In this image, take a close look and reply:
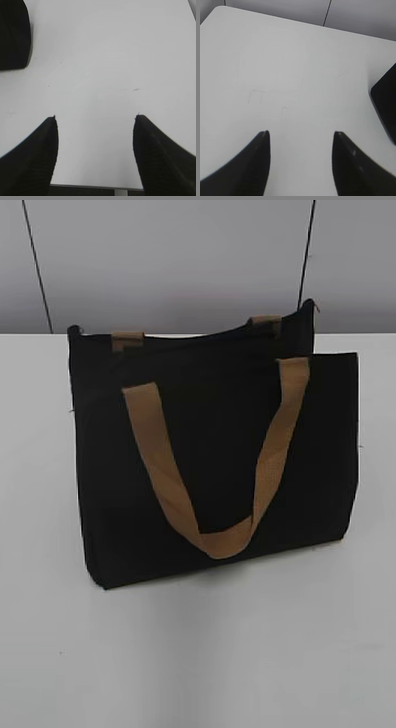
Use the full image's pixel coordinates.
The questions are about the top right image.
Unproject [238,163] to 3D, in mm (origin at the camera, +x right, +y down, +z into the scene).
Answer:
(-24, 26, 83)

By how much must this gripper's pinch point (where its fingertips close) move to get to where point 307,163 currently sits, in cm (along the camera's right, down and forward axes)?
(1.3, 7.9, 21.6)

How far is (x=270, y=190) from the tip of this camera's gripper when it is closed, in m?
0.215

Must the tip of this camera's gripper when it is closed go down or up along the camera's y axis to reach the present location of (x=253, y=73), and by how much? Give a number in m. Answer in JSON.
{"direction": "up", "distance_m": 0.083}

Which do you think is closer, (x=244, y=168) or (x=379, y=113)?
(x=244, y=168)

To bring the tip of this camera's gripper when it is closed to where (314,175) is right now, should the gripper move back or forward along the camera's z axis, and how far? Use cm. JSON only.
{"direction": "forward", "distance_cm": 20.7}

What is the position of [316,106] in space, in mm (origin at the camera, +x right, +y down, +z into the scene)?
(39, 17, 419)

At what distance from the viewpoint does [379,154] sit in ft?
1.228

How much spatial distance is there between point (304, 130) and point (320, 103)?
78mm

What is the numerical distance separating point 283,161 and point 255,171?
255 mm

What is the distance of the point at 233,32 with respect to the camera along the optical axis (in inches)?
21.03

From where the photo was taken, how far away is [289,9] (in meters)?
0.633

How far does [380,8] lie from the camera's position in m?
0.627

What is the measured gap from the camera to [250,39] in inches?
20.74

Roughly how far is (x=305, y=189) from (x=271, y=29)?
1.432 ft

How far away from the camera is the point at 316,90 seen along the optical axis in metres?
0.448

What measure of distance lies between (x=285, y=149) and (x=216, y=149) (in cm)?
11.1

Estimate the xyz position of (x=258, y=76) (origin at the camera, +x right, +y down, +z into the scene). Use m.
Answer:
(-0.087, -0.048, 0.444)

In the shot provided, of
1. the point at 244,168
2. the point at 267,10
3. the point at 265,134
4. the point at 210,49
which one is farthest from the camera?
the point at 267,10

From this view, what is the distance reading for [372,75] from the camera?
515 mm

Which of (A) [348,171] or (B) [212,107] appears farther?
(B) [212,107]

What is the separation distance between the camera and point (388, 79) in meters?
0.406

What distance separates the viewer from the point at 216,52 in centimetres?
47.0

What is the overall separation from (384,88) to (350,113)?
3.37 inches

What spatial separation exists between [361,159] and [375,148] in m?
0.324

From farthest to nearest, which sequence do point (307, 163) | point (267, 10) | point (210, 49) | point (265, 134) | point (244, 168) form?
point (267, 10) > point (210, 49) > point (307, 163) > point (265, 134) > point (244, 168)

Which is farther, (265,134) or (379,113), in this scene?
(379,113)
